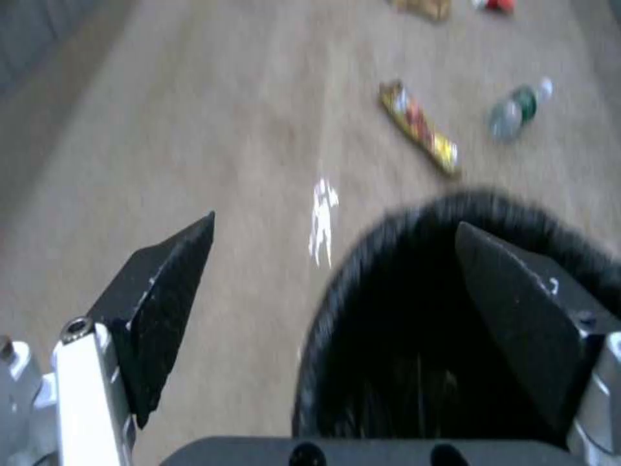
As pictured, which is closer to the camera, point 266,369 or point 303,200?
point 266,369

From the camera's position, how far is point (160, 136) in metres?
0.559

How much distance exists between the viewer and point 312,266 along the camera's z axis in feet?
1.632

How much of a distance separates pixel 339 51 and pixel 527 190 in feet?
1.444

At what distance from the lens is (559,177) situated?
0.630 m

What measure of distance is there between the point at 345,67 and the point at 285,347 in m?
0.470

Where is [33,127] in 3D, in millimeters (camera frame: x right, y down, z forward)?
(-476, -138, 539)

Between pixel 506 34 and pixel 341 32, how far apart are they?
16.94 inches

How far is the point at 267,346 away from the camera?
441 millimetres

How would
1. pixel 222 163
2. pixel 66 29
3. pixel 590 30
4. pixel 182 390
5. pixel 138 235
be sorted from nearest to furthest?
pixel 182 390
pixel 138 235
pixel 222 163
pixel 66 29
pixel 590 30

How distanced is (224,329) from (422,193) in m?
0.387

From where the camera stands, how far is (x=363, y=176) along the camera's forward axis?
0.581 metres

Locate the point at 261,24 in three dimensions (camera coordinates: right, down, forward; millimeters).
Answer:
(-110, -355, 709)

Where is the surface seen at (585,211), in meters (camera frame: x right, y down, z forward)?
(0.531, -0.034, 0.604)

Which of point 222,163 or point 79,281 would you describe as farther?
point 222,163

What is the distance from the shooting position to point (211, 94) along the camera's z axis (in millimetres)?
611

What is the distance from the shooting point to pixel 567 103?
720 millimetres

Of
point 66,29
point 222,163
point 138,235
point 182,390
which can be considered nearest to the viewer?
point 182,390

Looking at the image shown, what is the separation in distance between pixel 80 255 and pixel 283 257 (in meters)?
0.295

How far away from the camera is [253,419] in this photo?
402mm

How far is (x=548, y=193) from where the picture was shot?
61.1 cm

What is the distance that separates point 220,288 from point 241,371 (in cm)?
9.7

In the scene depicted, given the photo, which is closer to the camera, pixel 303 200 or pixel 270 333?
pixel 270 333
